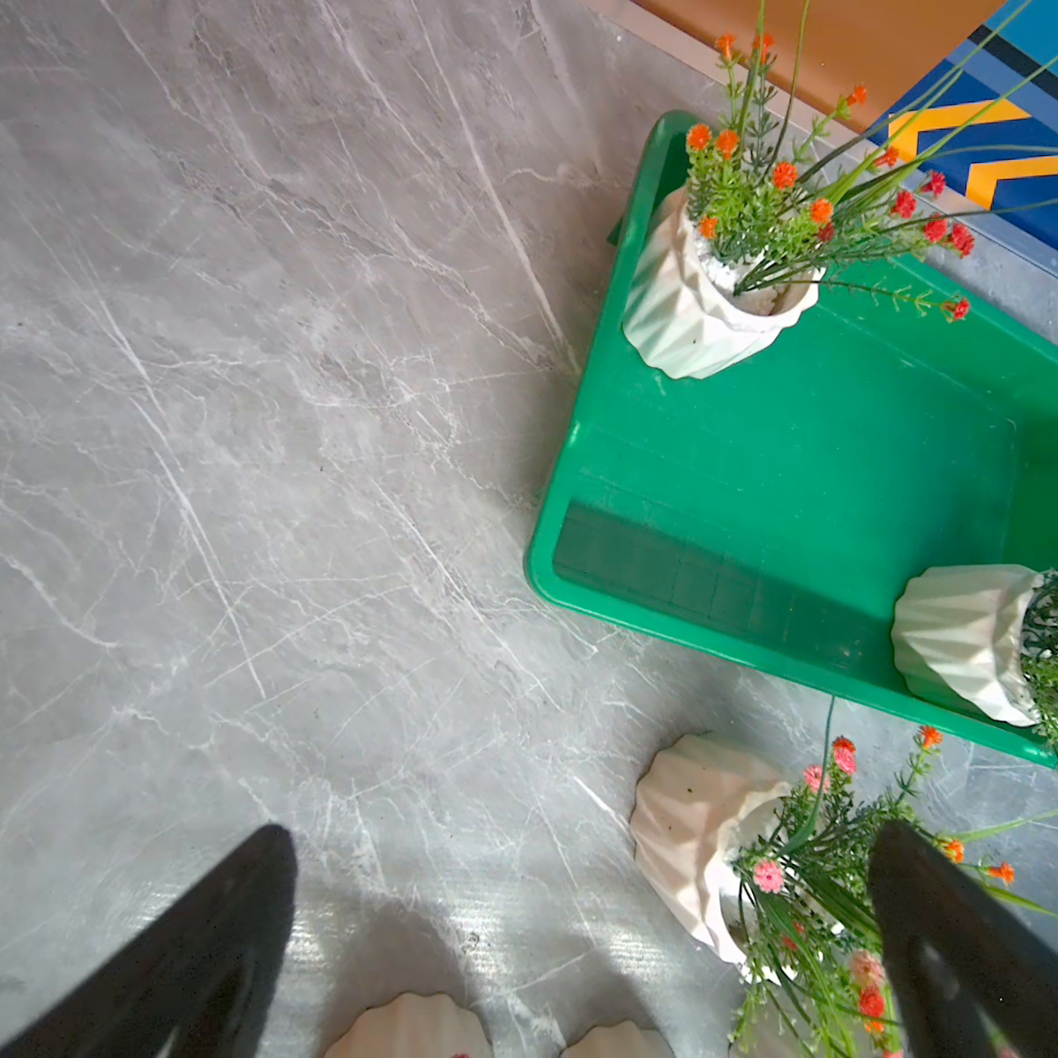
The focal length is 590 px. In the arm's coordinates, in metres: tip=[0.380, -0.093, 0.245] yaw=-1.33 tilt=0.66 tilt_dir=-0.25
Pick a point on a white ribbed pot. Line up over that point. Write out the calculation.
White ribbed pot: pixel (960, 611)
Going straight down, the gripper lands at: (436, 669)
Offset right in the picture ~ 0.306 m
Offset up in the picture ~ 0.026 m
Picture right, in the arm's axes = (cos(yaw), sin(yaw)) = (cos(-1.33), sin(-1.33)) = (0.238, -0.971)
Picture up, in the arm's axes = (-sin(yaw), cos(yaw)) = (0.971, 0.238)
Move = offset right * picture right + offset up * picture up = 0.306 * (0.238, -0.971) + 0.026 * (0.971, 0.238) = (0.098, -0.291) m
New position = tip + move = (0.380, -0.093) + (0.098, -0.291) = (0.478, -0.384) m
Distance to move = sqrt(0.098**2 + (-0.291)**2) = 0.307 m
Lined up already (within 0.02 m)? 0.307 >= 0.02, so no
